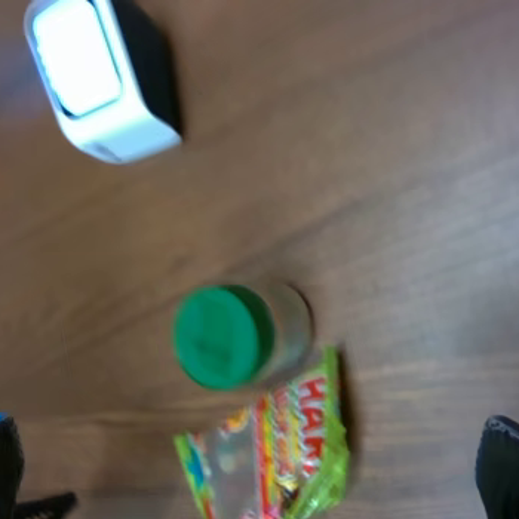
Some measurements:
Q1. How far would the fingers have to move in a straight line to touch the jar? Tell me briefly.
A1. Measured at the fingertips, my distance to the jar is 19.8 cm.

